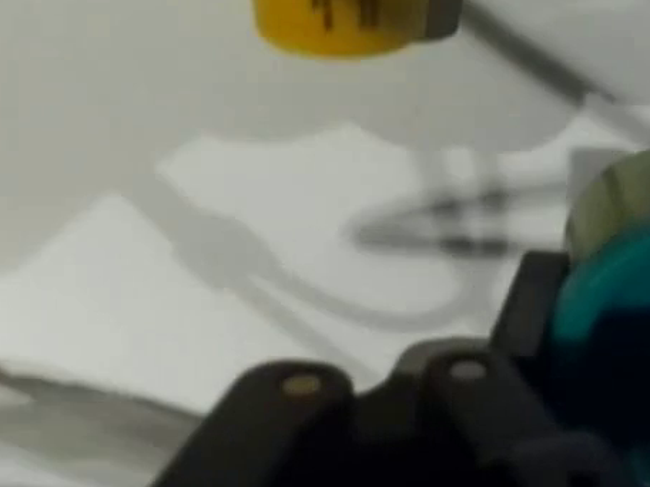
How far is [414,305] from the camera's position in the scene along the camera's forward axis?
28.9 cm

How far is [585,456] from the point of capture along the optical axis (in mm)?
99

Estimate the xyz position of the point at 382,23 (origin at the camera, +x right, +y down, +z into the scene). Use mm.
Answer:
(12, -47, 221)

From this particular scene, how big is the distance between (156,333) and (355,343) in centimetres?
5.6

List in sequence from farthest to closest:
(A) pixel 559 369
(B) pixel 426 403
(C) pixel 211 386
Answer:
1. (C) pixel 211 386
2. (A) pixel 559 369
3. (B) pixel 426 403

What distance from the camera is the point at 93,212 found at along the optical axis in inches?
11.57

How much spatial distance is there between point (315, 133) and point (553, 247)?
0.069 metres

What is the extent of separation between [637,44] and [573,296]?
11.8 cm

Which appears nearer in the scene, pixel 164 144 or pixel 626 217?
pixel 626 217

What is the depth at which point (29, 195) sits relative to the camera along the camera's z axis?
0.295 meters

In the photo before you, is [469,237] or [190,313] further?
[190,313]

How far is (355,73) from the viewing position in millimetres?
261

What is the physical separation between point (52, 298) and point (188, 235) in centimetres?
4.6

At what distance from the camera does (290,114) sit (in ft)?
0.885

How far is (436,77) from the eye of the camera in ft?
0.842

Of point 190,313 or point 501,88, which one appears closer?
point 501,88

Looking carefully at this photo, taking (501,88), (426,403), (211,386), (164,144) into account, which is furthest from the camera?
(211,386)

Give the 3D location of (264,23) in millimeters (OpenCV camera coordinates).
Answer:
(-13, -47, 227)

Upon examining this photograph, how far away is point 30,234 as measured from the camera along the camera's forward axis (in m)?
0.301

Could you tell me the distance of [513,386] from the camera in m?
0.121

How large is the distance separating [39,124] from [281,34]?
8.8cm

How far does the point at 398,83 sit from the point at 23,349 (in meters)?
0.137

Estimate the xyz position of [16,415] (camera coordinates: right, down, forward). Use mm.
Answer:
(-80, 45, 301)
